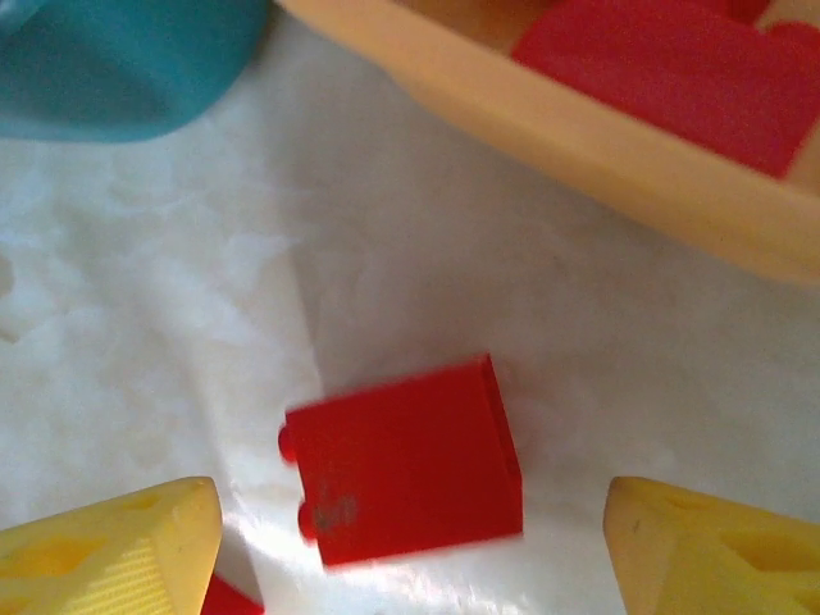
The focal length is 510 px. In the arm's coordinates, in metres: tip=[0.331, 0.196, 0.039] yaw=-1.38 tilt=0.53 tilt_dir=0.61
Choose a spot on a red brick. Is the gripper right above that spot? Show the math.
Red brick: at (404, 461)
Where the gripper would land: (413, 503)
Offset right in the picture ≈ -0.001 m
Offset up in the picture ≈ 0.008 m
Picture right, in the arm's axes = (cos(yaw), sin(yaw)) = (cos(-1.38), sin(-1.38)) = (0.190, -0.982)
Picture up, in the arm's axes = (-sin(yaw), cos(yaw)) = (0.982, 0.190)
Move = offset right × picture right + offset up × picture up = -0.001 × (0.190, -0.982) + 0.008 × (0.982, 0.190) = (0.008, 0.003) m
Target = tip + move = (0.331, 0.196) + (0.008, 0.003) = (0.339, 0.199) m
Distance to move = √(0.008² + 0.003²) = 0.009 m
Lined up (within 0.02 m)? 0.009 < 0.02, so yes
